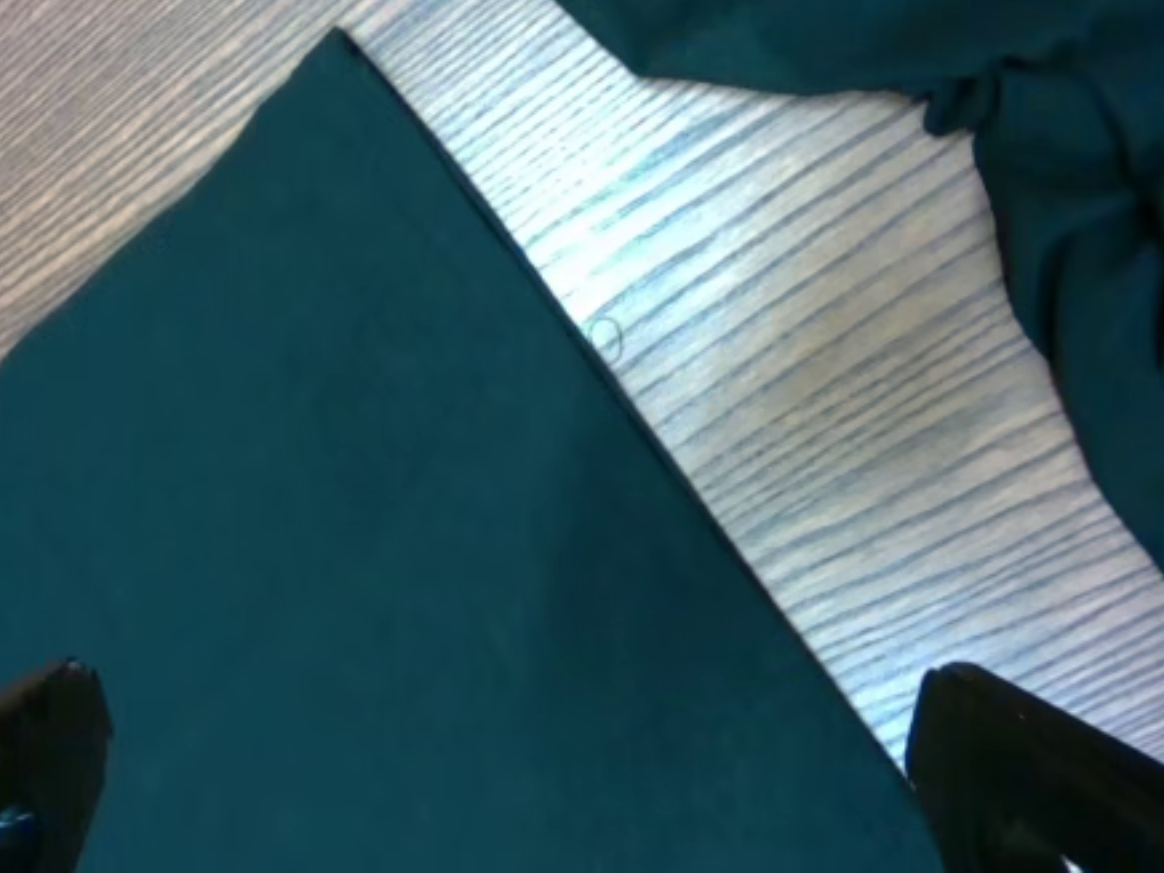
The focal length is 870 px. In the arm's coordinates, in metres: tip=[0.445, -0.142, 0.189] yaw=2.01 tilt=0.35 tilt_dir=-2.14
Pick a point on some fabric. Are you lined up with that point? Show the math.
Fabric: at (1135, 41)
Spot straight below the gripper: (622, 421)
Gap right in the image ~ 0.130 m
Gap up in the image ~ 0.107 m
Image right, in the arm's axes = (cos(yaw), sin(yaw)) = (cos(2.01), sin(2.01)) = (-0.425, 0.905)
Image up, in the arm's axes = (-sin(yaw), cos(yaw)) = (-0.905, -0.425)
Move = gap right * image right + gap up * image up = 0.130 * (-0.425, 0.905) + 0.107 * (-0.905, -0.425) = (-0.152, 0.072) m
New position = tip + move = (0.445, -0.142) + (-0.152, 0.072) = (0.293, -0.070) m
Distance to move = sqrt((-0.152)**2 + 0.072**2) = 0.168 m
Lined up (within 0.02 m)? 0.168 >= 0.02, so no
